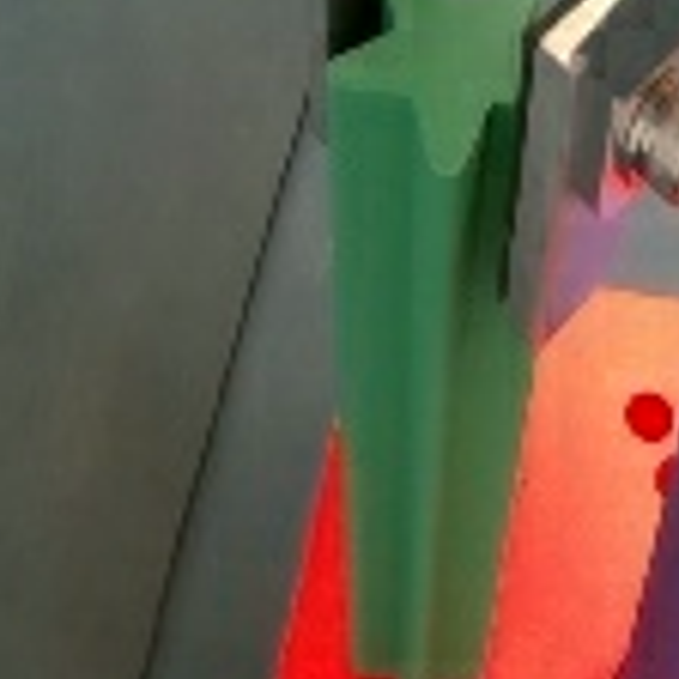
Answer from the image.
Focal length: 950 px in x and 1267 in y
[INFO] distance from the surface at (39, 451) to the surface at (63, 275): 0.049 m.
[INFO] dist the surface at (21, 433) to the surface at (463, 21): 0.215 m.
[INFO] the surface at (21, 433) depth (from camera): 0.308 m.
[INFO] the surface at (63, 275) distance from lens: 0.334 m.
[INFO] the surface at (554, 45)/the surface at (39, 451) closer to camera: The surface at (554, 45).
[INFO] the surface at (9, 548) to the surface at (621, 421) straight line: 0.192 m.
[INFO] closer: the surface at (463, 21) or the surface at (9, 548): The surface at (463, 21).
